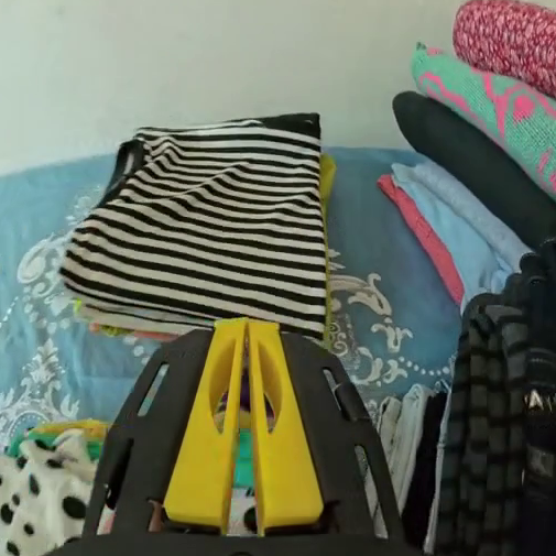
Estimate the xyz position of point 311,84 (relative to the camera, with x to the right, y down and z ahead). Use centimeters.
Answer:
(7.4, -39.9, 57.9)

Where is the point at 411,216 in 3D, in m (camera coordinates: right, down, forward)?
(0.242, -0.117, 0.538)

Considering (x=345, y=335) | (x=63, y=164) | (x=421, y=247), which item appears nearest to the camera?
(x=345, y=335)

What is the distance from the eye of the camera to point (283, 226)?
0.401 m

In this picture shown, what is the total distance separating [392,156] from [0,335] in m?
0.876

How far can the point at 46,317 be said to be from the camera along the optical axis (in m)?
0.414

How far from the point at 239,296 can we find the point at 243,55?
1.630ft

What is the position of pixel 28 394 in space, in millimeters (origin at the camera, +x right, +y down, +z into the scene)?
(-365, 157, 332)

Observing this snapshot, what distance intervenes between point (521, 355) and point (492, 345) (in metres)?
0.031

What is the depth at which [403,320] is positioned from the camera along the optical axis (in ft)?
1.406

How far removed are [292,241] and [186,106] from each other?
1.457 ft

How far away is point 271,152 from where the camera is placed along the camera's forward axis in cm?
46.0

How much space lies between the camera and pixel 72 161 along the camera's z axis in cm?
67.0

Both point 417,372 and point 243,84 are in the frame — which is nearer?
point 417,372

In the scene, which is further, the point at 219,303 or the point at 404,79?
the point at 404,79

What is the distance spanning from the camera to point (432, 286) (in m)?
0.470

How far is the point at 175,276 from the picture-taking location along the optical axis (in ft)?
1.078

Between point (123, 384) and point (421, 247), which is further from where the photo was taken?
point (421, 247)

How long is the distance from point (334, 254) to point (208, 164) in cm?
23.6

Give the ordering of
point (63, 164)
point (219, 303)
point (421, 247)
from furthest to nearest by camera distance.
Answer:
point (63, 164) > point (421, 247) > point (219, 303)

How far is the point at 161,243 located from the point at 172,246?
0.043 feet

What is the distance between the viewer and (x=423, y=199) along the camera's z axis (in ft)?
1.552

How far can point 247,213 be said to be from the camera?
405 millimetres
